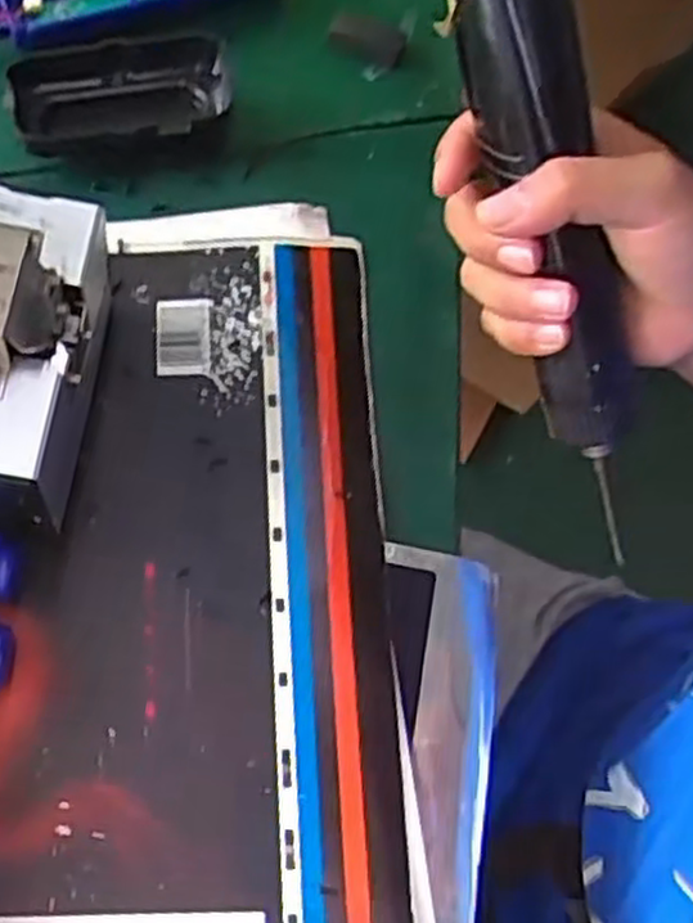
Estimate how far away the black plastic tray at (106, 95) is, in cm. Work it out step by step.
Edges: (13, 110), (230, 82)
Actual size ~ 11.3 cm
Size in the image = sqrt((230 - 13)**2 + (110 - 82)**2) = 219 px
Focal length ~ 930 px
Distance = focal length * actual size / size in the image = 930 * 11.3 / 219 = 48.0 cm
